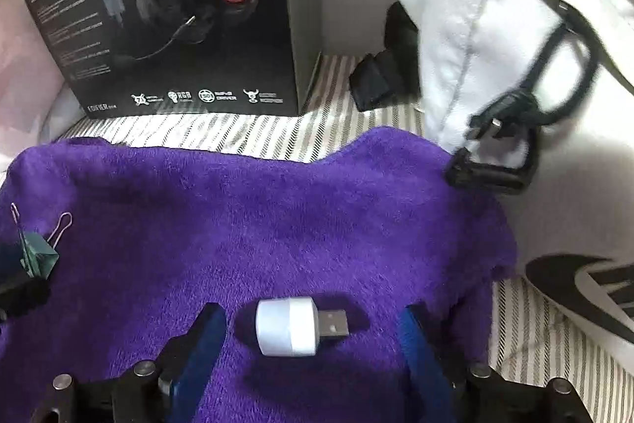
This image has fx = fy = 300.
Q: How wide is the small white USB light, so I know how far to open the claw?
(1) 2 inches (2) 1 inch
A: 2
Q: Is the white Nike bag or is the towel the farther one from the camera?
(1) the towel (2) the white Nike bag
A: 1
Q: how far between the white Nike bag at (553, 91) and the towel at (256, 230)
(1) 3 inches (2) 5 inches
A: 2
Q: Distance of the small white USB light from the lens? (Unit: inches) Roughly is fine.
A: 4 inches.
